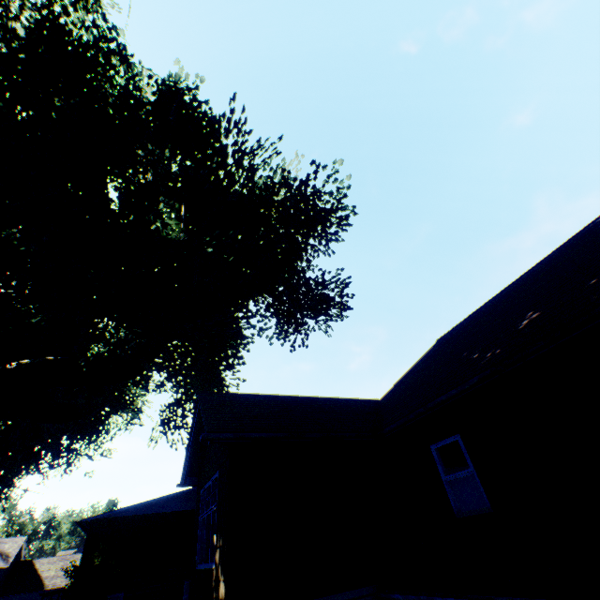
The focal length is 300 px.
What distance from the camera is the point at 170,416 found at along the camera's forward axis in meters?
21.0

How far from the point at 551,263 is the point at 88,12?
2031 centimetres

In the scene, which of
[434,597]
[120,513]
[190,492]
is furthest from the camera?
[190,492]

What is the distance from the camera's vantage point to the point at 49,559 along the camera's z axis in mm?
53219

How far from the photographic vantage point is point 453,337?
1221cm

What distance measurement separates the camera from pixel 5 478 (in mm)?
14562

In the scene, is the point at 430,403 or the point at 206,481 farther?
the point at 206,481

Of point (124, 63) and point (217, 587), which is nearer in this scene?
point (217, 587)

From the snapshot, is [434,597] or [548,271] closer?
[434,597]

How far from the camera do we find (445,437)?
771cm

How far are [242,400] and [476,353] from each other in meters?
7.65

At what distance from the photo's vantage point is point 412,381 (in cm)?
1161

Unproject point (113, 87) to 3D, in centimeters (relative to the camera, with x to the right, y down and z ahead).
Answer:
(-954, -1088, 1538)

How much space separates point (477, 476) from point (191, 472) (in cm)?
974

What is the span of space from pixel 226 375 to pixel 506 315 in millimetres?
18476

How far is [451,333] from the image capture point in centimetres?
1333

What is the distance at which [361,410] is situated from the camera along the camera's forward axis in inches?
467

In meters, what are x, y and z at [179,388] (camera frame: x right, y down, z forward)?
(-9.19, 6.76, 22.88)

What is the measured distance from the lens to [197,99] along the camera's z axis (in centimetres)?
1742

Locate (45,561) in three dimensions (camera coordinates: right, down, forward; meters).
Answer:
(-44.76, 45.91, 52.75)

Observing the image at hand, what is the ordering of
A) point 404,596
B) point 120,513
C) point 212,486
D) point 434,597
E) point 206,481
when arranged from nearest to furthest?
point 434,597 → point 404,596 → point 212,486 → point 206,481 → point 120,513

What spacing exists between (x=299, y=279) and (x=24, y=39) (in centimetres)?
1454

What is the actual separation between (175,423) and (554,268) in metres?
21.4
